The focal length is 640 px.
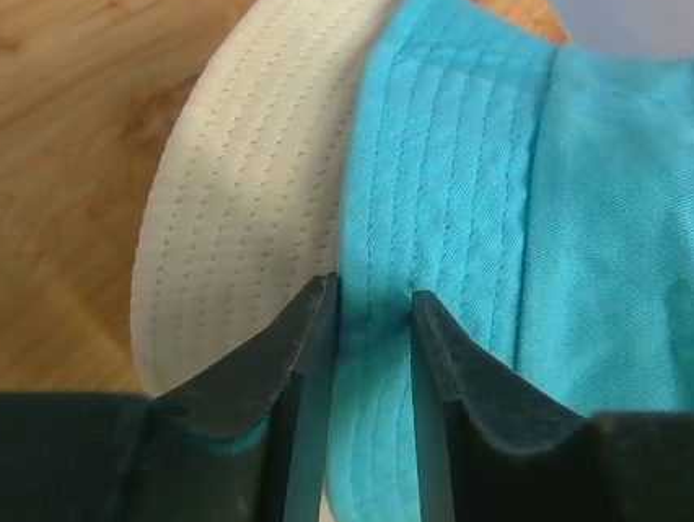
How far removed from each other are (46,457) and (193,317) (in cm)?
12.4

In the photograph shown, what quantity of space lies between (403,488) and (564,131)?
0.10 meters

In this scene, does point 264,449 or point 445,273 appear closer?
point 264,449

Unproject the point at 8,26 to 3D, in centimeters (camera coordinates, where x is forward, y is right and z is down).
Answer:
(27.5, -14.7, -10.2)

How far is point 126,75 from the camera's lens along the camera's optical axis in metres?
0.30

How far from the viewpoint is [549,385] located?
0.14 metres

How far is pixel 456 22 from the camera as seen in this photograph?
173 millimetres

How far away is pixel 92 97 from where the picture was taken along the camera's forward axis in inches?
11.47

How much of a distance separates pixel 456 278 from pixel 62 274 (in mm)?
194

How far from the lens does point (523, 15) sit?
1.646 ft

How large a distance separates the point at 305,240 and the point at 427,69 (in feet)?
0.17

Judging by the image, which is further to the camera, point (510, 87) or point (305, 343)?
point (510, 87)

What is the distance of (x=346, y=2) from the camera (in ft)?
0.57

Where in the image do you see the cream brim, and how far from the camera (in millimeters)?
(251, 176), 155 millimeters

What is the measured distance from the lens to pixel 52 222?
0.28m

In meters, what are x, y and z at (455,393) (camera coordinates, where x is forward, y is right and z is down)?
(0.083, 0.014, 0.017)

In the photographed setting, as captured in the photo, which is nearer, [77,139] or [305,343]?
[305,343]

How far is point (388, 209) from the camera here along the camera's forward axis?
14.2cm

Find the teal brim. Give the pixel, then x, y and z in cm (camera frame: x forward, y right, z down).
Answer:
(658, 225), at (14.0, 7.0, -0.8)
